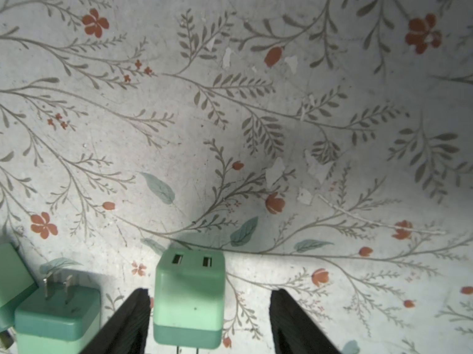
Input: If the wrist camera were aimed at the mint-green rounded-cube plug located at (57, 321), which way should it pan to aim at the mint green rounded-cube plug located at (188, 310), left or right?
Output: right
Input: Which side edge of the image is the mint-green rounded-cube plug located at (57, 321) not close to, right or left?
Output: right
